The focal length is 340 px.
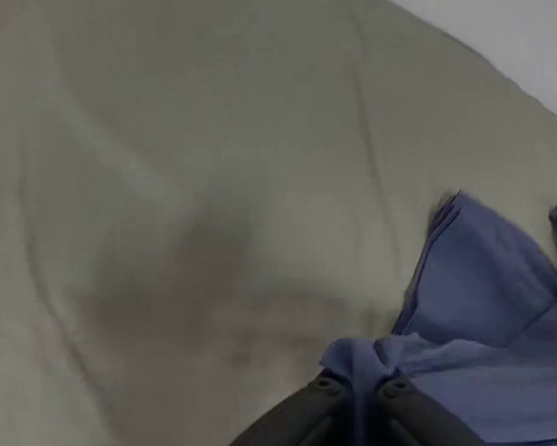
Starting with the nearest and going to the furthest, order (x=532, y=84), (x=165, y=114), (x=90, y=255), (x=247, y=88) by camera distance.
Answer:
(x=90, y=255)
(x=165, y=114)
(x=247, y=88)
(x=532, y=84)

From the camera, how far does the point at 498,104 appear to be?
54.8cm

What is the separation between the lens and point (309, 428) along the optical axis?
0.075 metres

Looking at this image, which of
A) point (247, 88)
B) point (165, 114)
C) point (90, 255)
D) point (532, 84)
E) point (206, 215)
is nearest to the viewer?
point (90, 255)

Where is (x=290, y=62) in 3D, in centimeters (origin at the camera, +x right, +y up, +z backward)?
(0.7, 18.3, -36.1)

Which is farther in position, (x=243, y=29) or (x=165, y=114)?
(x=243, y=29)

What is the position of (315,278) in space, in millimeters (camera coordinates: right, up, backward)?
(24, -37, -226)

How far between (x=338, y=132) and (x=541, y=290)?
270mm

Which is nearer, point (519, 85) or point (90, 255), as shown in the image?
point (90, 255)

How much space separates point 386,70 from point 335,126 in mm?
192

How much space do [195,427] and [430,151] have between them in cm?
35.1

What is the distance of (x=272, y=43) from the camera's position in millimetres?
374

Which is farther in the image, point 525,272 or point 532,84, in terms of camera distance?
point 532,84

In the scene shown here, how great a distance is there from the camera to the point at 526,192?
0.384 m

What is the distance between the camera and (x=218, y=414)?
0.166 m

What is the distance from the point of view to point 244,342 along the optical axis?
0.192 metres

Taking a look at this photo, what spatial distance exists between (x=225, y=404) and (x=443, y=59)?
2.268 ft

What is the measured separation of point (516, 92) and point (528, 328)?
0.728 meters

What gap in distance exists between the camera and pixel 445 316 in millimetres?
233

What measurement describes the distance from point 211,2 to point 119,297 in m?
0.392

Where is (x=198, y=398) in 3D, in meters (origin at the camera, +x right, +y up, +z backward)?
(-0.048, -0.094, -0.168)

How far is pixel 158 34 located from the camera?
1.055ft

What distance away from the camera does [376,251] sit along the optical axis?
25.2cm
